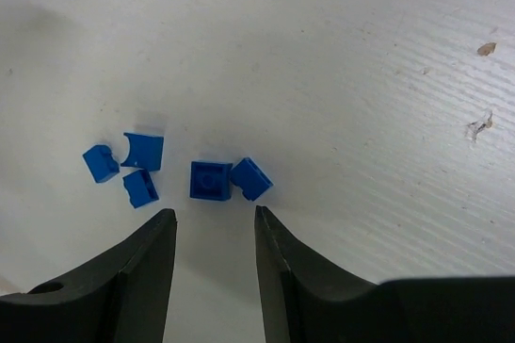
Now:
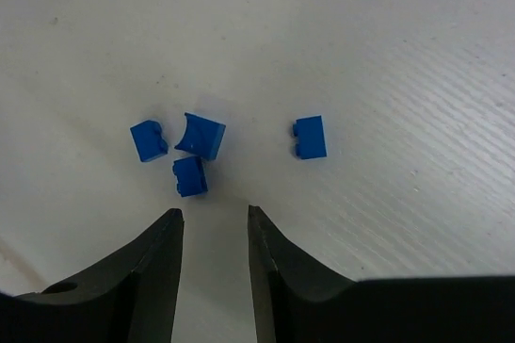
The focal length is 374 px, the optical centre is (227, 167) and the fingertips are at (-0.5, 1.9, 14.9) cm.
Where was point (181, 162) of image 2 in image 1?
[129, 177]
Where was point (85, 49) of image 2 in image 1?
[37, 92]
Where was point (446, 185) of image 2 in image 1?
[363, 155]
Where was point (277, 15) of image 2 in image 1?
[190, 30]
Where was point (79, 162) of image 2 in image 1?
[46, 192]
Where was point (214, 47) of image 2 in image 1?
[142, 70]
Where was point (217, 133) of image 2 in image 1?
[157, 145]
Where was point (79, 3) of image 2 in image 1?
[27, 52]
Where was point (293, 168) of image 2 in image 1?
[227, 162]
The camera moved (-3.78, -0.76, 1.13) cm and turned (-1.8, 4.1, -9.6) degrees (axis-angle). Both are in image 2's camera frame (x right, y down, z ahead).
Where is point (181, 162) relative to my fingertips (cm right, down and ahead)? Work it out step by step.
Same point in image 1: (129, 177)
Lens distortion: small
With the camera's turn undone = (129, 177) rotated by (1.8, -4.1, 9.6) degrees = (101, 146)
Parallax in x = 101 - 181 = -80 px
Pixels from centre = 101 - 227 = -126 px
Depth = (focal length × move right - pixels from centre × move ahead) / parallax = (374 × (-3.78) - (-126) × 1.13) / (-80) = (-1413.72 - (-142.38)) / (-80) = -1271.34 / (-80) = 15.9 cm
Right of the camera = (x - centre x) × depth / focal length = (181 - 227) × 15.9 / 374 = -2.0 cm
Down from the camera = (y - centre y) × depth / focal length = (162 - 167) × 15.9 / 374 = -0.2 cm
From the fingertips = (right, down, depth) - fingertips = (-2.0, -0.2, 15.9) - (-0.5, 1.9, 14.9) = (-1.5, -2.1, 1.0) cm
Between the fingers? no
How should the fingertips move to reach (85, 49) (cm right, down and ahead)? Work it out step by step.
Same point in image 1: (37, 92)
Lens distortion: small
With the camera's turn undone = (37, 92) rotated by (1.8, -4.1, 9.6) degrees = (18, 42)
Parallax in x = 18 - 85 = -67 px
Pixels from centre = 18 - 227 = -209 px
Depth = (focal length × move right - pixels from centre × move ahead) / parallax = (374 × (-3.78) - (-209) × 1.13) / (-67) = (-1413.72 - (-236.17)) / (-67) = -1177.55 / (-67) = 17.6 cm
Right of the camera = (x - centre x) × depth / focal length = (85 - 227) × 17.6 / 374 = -6.7 cm
Down from the camera = (y - centre y) × depth / focal length = (49 - 167) × 17.6 / 374 = -5.6 cm
From the fingertips = (right, down, depth) - fingertips = (-6.7, -5.6, 17.6) - (-0.5, 1.9, 14.9) = (-6.2, -7.5, 2.7) cm
Between the fingers? no
